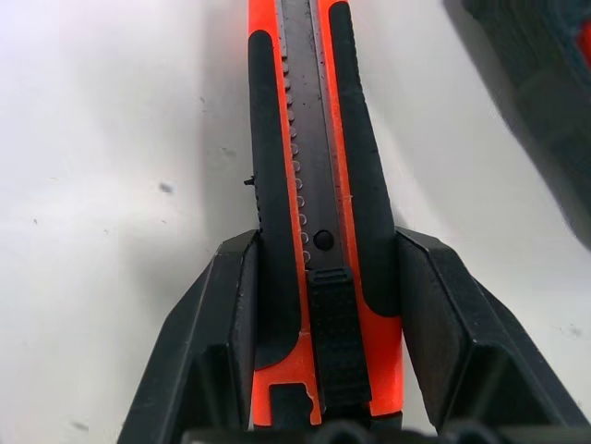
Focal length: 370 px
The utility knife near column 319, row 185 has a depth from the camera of 93 mm.
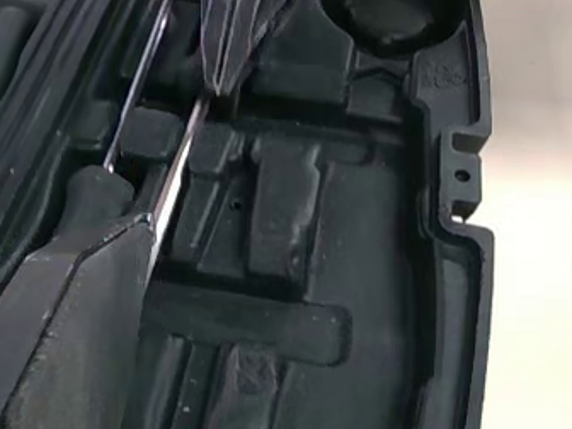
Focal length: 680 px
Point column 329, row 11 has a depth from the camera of 255 mm.
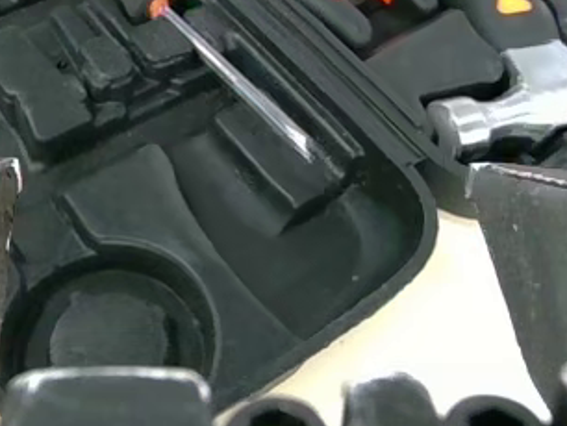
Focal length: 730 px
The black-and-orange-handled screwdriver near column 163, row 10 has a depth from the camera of 257 mm.
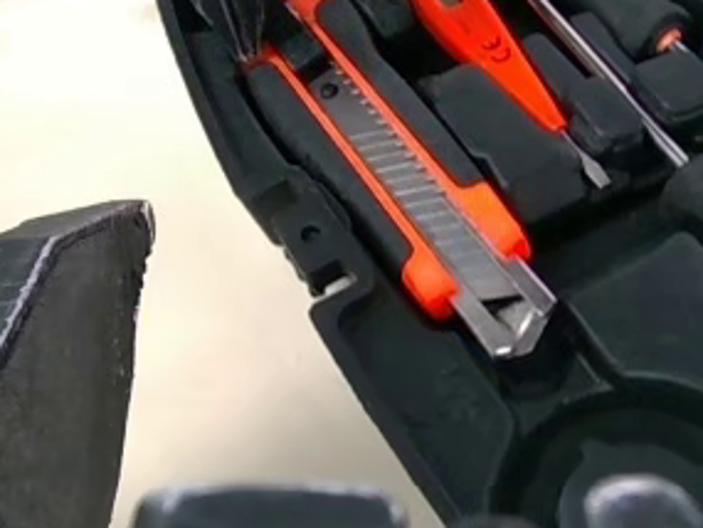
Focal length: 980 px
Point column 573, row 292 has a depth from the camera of 215 mm.
